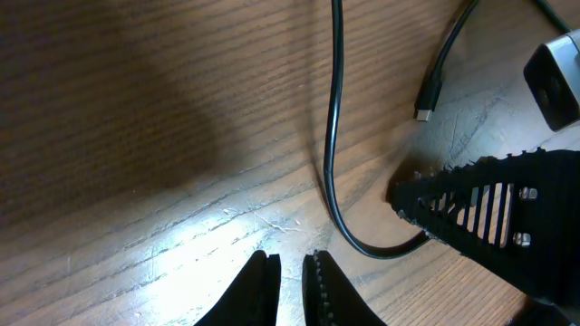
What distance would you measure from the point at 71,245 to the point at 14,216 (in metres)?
0.021

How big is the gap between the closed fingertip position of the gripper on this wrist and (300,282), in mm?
71

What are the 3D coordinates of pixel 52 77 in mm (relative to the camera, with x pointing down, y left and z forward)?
(-31, 86, 104)

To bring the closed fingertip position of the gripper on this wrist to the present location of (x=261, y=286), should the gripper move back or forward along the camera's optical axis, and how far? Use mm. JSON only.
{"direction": "back", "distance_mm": 18}

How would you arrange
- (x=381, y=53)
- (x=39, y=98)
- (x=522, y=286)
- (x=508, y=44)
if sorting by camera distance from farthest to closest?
(x=508, y=44) → (x=381, y=53) → (x=522, y=286) → (x=39, y=98)

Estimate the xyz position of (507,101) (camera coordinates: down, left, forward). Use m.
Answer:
(-0.045, -0.158, 0.215)

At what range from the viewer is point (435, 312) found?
0.211 meters

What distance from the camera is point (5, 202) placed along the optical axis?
0.103 metres

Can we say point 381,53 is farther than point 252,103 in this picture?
Yes

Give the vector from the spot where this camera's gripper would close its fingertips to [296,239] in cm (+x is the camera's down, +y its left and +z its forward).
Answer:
(0.6, -0.3, 6.0)

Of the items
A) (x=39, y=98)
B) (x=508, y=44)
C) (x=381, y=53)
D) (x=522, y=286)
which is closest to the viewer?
(x=39, y=98)

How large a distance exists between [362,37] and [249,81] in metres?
0.067

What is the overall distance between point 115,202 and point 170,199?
2.1cm

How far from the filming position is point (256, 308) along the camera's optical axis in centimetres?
6.8

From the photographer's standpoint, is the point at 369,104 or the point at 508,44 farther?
the point at 508,44

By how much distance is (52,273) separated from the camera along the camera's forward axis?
0.112 metres

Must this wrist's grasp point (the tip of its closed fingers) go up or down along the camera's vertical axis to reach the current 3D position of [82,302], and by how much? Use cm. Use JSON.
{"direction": "down", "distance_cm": 2.2}

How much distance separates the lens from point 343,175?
16.2cm

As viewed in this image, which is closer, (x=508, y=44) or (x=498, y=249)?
(x=498, y=249)

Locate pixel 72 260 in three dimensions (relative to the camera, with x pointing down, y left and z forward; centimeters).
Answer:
(3.8, 8.6, 11.4)

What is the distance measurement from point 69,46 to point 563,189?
0.199m

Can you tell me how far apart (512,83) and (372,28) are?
133mm

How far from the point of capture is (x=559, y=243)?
0.118m

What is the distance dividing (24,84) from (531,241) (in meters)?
0.206

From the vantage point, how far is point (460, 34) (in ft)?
0.612

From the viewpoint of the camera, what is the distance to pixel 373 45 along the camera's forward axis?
0.523 ft

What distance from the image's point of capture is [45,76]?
10.3 cm
